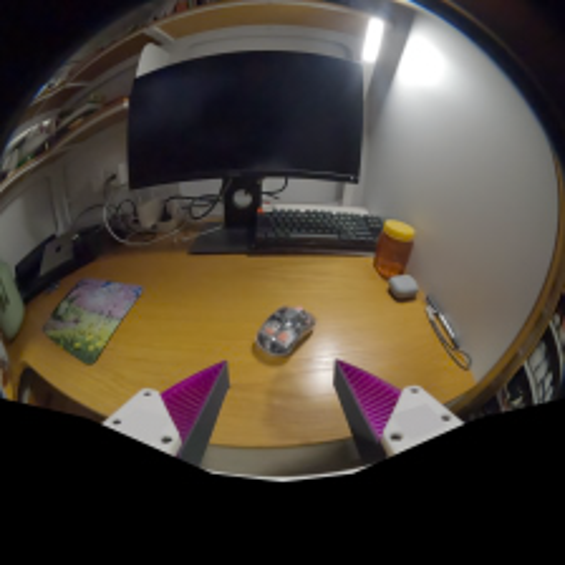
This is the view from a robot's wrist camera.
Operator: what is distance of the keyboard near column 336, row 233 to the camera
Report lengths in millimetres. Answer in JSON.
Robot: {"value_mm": 519}
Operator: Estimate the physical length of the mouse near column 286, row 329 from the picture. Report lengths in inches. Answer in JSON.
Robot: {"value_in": 3.2}
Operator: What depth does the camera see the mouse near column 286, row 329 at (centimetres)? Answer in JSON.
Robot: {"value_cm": 29.8}
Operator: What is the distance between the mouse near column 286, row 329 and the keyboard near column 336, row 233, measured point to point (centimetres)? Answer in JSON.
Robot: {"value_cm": 31.3}
